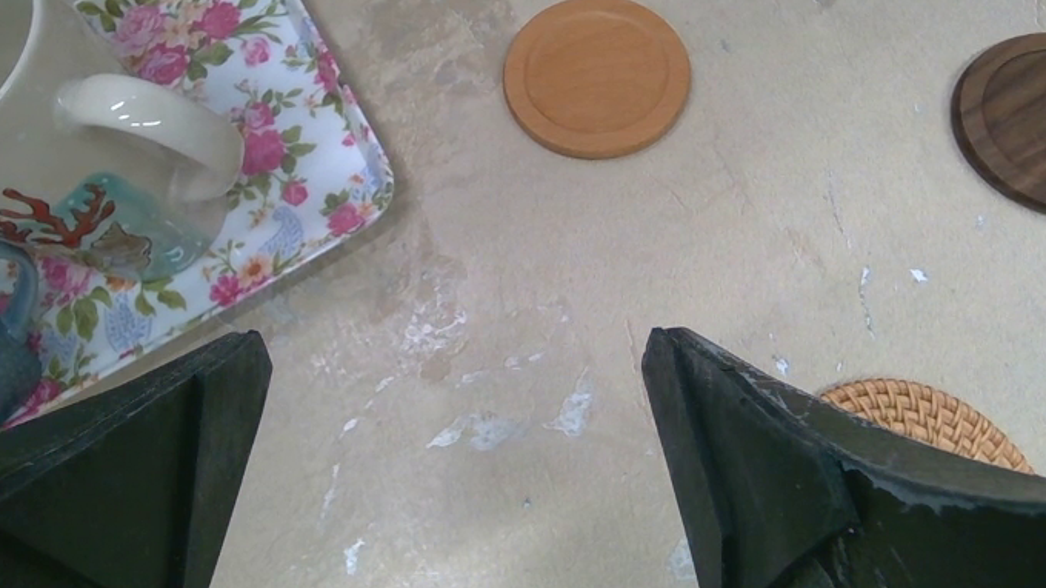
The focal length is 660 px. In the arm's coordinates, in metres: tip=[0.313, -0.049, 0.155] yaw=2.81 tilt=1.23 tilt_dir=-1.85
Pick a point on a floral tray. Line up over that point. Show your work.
Floral tray: pixel (203, 23)
Going straight down, the gripper lands at: (521, 422)
Offset right in the image ≈ -0.173 m
Offset up in the image ≈ 0.216 m
Image right, in the arm's axes = (cos(yaw), sin(yaw)) = (cos(2.81), sin(2.81)) = (-0.946, 0.326)
Image up, in the arm's axes = (-sin(yaw), cos(yaw)) = (-0.326, -0.946)
Move = offset right × image right + offset up × image up = -0.173 × (-0.946, 0.326) + 0.216 × (-0.326, -0.946) = (0.093, -0.261) m
New position = tip + move = (0.313, -0.049) + (0.093, -0.261) = (0.406, -0.310) m
Length of the move = √(0.093² + (-0.261)²) = 0.277 m
Lined up before the move (within 0.02 m)? 0.277 ≥ 0.02, so no
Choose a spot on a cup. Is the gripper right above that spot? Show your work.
Cup: pixel (0, 134)
Going straight down, the gripper lands at: (521, 422)
Offset right in the image ≈ -0.141 m
Offset up in the image ≈ 0.069 m
Image right, in the arm's axes = (cos(yaw), sin(yaw)) = (cos(2.81), sin(2.81)) = (-0.946, 0.326)
Image up, in the arm's axes = (-sin(yaw), cos(yaw)) = (-0.326, -0.946)
Move = offset right × image right + offset up × image up = -0.141 × (-0.946, 0.326) + 0.069 × (-0.326, -0.946) = (0.111, -0.111) m
New position = tip + move = (0.313, -0.049) + (0.111, -0.111) = (0.424, -0.160) m
Length of the move = √(0.111² + (-0.111)²) = 0.157 m
Lined up (within 0.02 m)? 0.157 ≥ 0.02, so no
